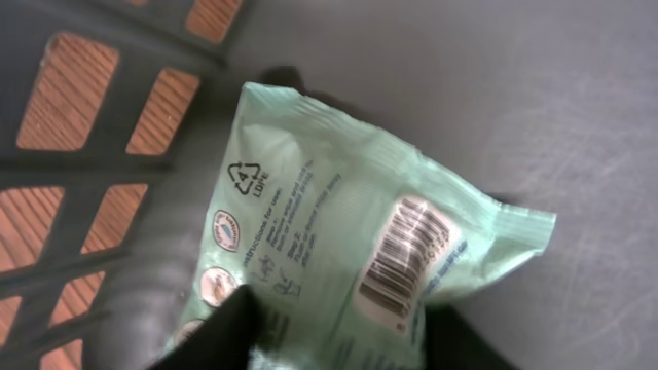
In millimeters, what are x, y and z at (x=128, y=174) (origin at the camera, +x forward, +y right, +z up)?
(96, -59, 3)

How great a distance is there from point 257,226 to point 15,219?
167 mm

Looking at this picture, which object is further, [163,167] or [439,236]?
[163,167]

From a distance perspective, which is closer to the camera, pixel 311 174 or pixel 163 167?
pixel 311 174

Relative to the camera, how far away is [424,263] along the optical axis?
0.077 meters

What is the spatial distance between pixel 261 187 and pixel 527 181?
69 millimetres

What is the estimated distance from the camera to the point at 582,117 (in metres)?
0.082

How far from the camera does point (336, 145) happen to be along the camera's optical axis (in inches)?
3.37

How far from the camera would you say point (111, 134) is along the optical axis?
85 millimetres

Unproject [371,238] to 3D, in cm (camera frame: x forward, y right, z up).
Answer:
(7.8, 0.9, -1.2)

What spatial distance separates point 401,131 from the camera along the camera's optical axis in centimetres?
9.3

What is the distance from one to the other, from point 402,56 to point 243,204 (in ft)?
0.194

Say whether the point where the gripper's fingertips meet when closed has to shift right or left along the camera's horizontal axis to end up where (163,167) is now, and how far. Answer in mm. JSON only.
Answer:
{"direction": "left", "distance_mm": 52}

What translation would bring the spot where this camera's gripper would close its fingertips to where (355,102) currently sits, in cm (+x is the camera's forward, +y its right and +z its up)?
(0.0, 0.8, 5.8)

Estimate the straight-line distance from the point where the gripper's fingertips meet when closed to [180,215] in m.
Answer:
0.056

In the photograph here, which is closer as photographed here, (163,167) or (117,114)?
(117,114)

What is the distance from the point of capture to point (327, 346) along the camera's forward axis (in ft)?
0.263

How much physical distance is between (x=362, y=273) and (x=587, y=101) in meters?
0.069

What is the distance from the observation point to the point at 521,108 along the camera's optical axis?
85 millimetres

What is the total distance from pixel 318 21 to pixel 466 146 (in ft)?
0.179

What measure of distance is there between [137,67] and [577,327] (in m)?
0.131

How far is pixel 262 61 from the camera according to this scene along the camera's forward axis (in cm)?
10.1

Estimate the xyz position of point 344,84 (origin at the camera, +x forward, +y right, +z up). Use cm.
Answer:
(9.6, 0.4, 2.9)

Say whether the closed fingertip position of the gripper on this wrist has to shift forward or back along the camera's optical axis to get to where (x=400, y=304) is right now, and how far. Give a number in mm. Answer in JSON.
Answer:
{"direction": "back", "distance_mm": 18}

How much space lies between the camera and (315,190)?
0.082 meters
